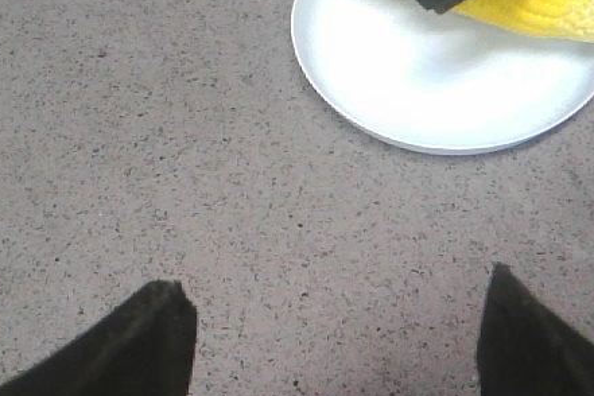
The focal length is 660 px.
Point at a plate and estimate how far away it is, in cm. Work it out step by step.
Location: (450, 84)
Edges: (290, 28), (571, 116)
Apparent size = sqrt((571 - 290)**2 + (116 - 28)**2) = 294 px
Actual size ~ 16.1 cm
Distance from the camera = focal length * actual size / apparent size = 660 * 16.1 / 294 = 36.1 cm
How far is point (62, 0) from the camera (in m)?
0.430
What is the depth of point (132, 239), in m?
0.340
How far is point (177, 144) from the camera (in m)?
0.368
